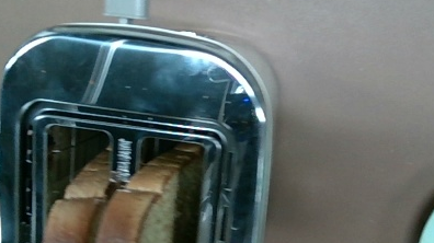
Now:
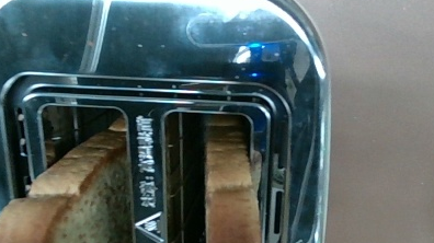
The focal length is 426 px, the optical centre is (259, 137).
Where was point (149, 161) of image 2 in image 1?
[125, 174]
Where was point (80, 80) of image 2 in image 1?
[80, 108]
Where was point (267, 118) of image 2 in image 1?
[218, 148]
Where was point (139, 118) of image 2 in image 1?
[121, 140]
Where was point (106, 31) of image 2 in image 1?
[106, 74]
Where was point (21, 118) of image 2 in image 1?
[30, 133]
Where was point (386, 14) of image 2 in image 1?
[346, 73]
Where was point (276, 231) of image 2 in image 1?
[221, 239]
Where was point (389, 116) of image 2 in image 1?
[345, 159]
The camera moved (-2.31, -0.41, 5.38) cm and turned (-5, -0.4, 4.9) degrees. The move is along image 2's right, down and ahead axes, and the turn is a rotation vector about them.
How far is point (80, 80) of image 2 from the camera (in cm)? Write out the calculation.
Same point in image 1: (80, 108)
Lens distortion: small
Corrected for the turn = (80, 108) rotated by (5, 0.4, -4.9) degrees = (79, 86)
Parallax in y = 86 − 80 = 6 px, too small to triangulate
Depth ≈ 16.7 cm
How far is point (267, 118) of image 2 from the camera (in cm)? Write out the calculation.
Same point in image 1: (218, 148)
Lens distortion: small
Corrected for the turn = (218, 148) rotated by (5, 0.4, -4.9) degrees = (220, 114)
Parallax in x = 220 − 267 = -47 px
Pixels from centre = 220 − 259 = -39 px
Depth = (focal length × move right − pixels from centre × move ahead) ÷ parallax = (426 × (-2.31) − (-39) × 5.38) ÷ (-47) = (-984.06 − (-209.82)) ÷ (-47) = -774.24 ÷ (-47) = 16.5 cm
